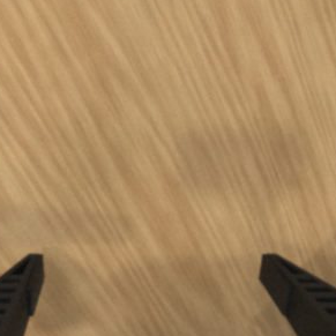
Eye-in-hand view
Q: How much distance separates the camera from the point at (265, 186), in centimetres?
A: 20.1 centimetres
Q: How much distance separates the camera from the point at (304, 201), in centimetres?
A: 21.3 centimetres
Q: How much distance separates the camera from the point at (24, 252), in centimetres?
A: 16.1 centimetres
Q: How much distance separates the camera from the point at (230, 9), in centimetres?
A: 16.8 centimetres
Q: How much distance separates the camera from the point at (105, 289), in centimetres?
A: 18.2 centimetres
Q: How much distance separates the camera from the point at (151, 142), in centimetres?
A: 17.1 centimetres
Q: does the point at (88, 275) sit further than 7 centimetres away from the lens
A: Yep
